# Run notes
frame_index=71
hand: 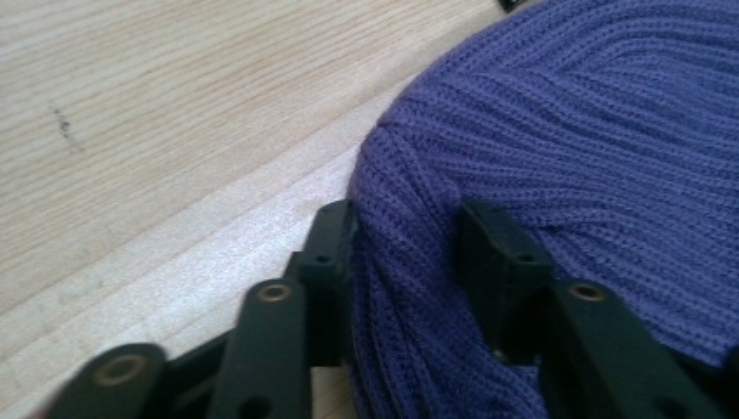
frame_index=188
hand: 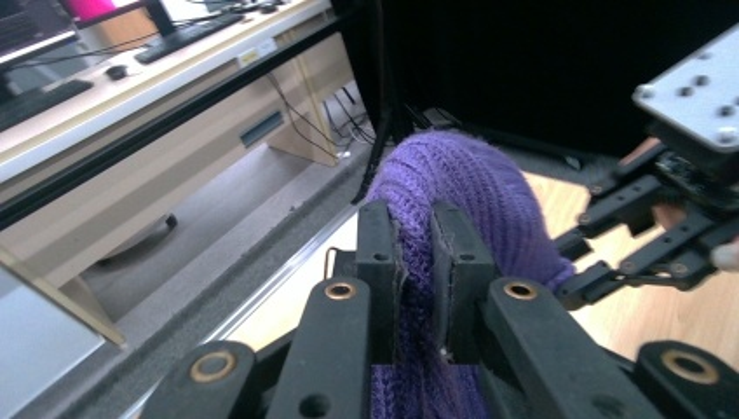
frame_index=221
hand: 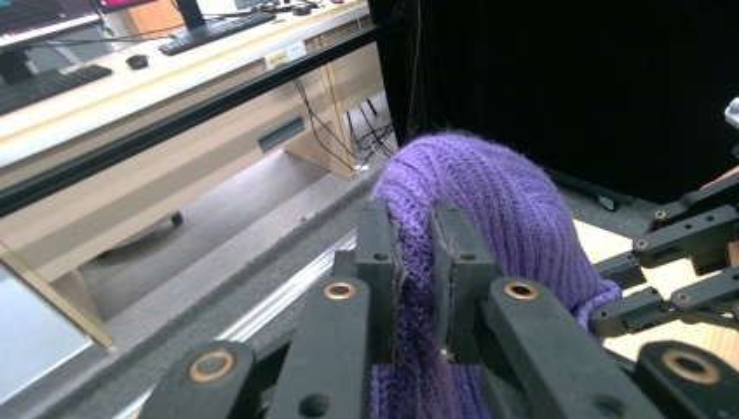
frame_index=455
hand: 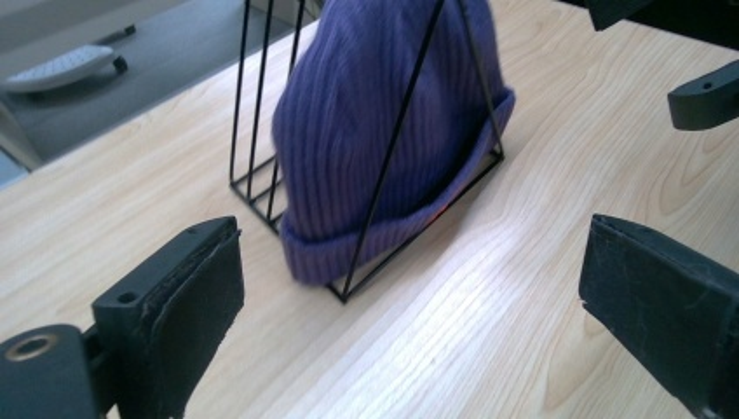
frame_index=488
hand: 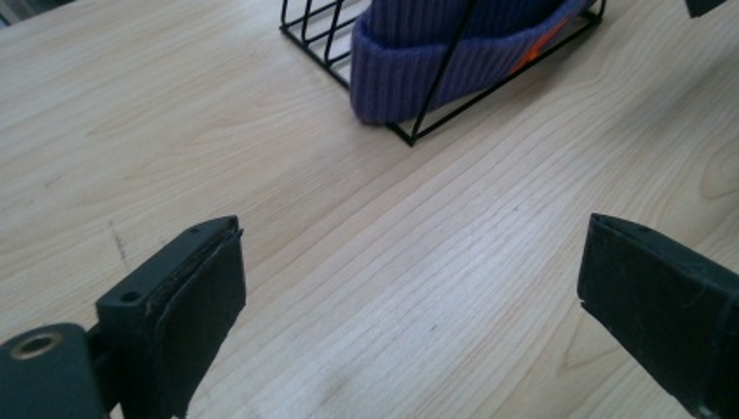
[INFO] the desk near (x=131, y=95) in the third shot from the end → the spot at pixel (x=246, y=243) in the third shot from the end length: 699 mm.
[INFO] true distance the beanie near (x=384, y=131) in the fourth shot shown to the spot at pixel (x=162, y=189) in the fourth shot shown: 244 mm.
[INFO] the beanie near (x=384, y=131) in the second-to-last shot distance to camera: 211 mm.
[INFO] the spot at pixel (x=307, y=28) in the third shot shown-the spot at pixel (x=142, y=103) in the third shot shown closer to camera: The spot at pixel (x=142, y=103) in the third shot shown.
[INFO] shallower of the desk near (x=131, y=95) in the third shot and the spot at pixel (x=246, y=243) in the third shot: The desk near (x=131, y=95) in the third shot.
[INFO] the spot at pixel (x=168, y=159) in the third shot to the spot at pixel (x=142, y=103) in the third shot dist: 197 mm.
